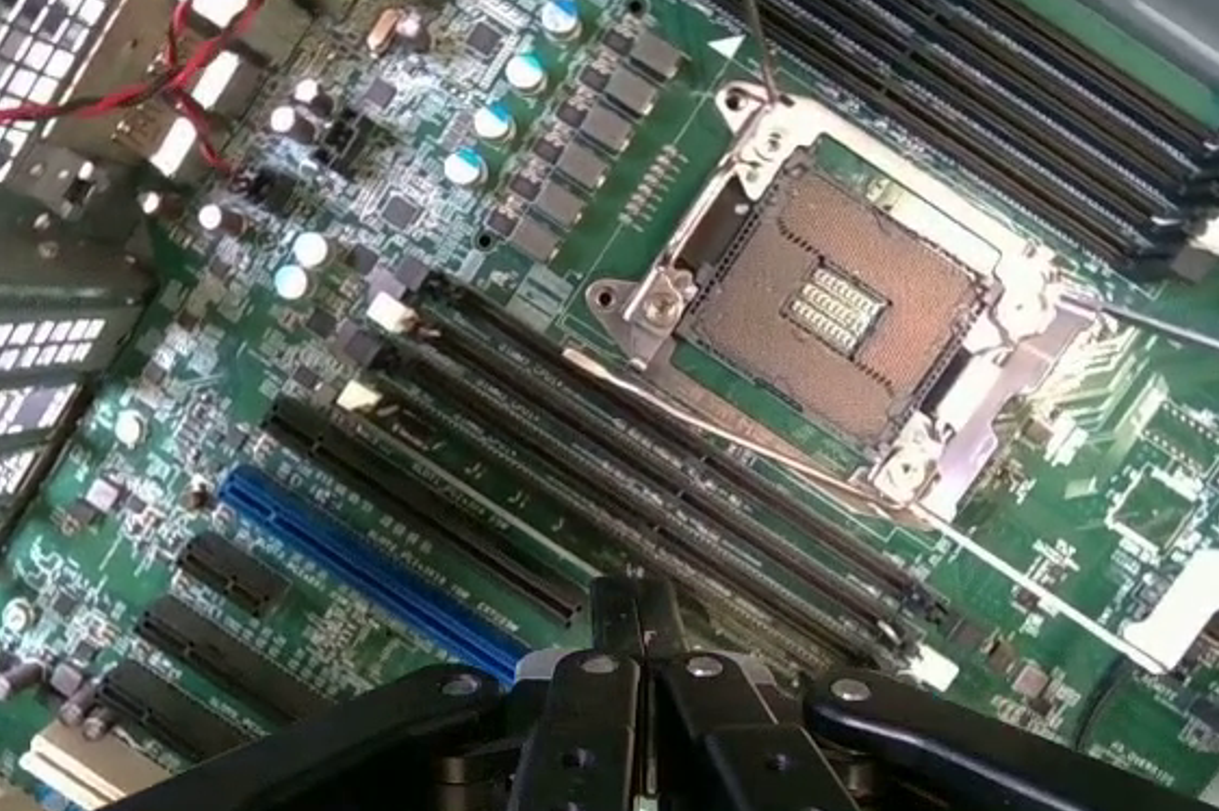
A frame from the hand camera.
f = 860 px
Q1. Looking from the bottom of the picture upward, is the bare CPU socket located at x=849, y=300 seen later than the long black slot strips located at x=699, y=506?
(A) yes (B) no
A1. A

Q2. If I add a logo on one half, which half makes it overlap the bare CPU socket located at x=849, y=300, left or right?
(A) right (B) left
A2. A

